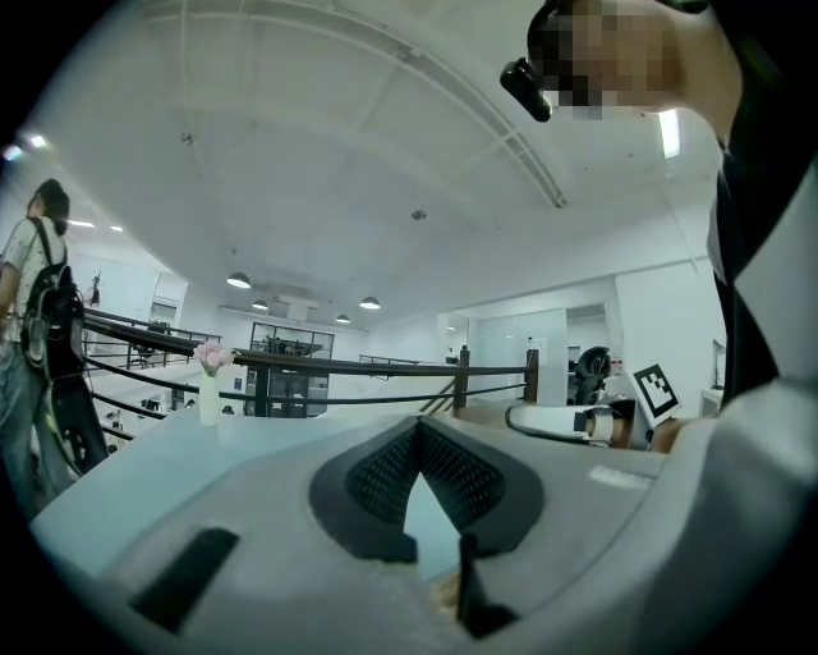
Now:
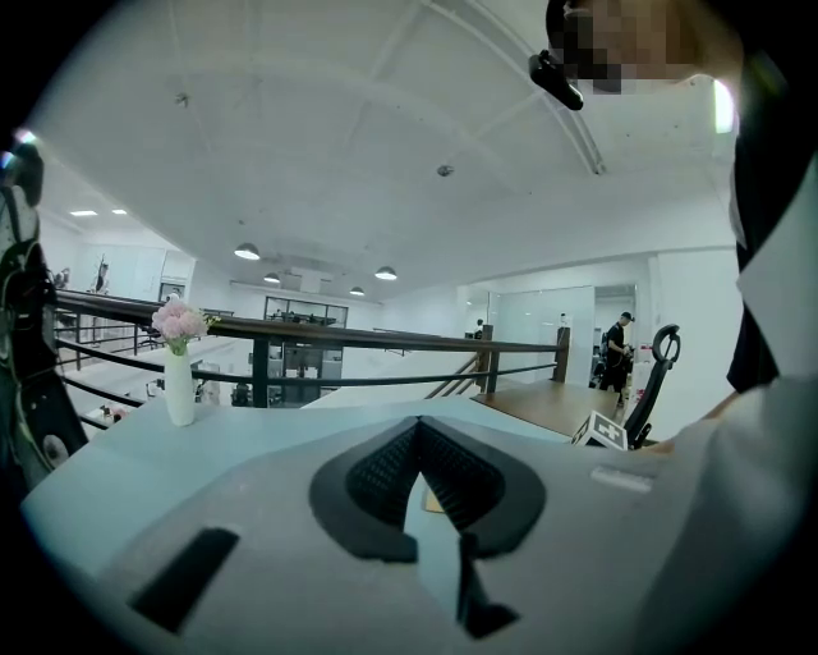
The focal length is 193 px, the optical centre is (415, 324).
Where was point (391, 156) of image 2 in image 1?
[373, 198]
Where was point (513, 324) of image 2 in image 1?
[491, 347]
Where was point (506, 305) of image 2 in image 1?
[485, 329]
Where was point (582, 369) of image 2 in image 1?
[557, 386]
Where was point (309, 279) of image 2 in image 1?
[297, 307]
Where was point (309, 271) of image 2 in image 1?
[297, 300]
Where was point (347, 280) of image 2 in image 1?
[333, 309]
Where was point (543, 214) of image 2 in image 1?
[511, 247]
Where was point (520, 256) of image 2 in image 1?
[491, 286]
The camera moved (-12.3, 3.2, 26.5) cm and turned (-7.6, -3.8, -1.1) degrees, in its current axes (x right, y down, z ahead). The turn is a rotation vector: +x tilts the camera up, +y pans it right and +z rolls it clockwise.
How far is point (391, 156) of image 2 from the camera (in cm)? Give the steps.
Match in image 1: (373, 198)
Lens distortion: too large to triangulate
Depth by eye ≈ 243.9 cm
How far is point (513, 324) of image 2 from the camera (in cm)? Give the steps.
Match in image 1: (491, 347)
Lens distortion: small
Without the rotation = (491, 347) rotated by (7.6, 3.8, 1.1) degrees = (505, 323)
Disparity in x = 505 - 513 = -8 px, too small to triangulate
Depth by eye ≈ 502.1 cm
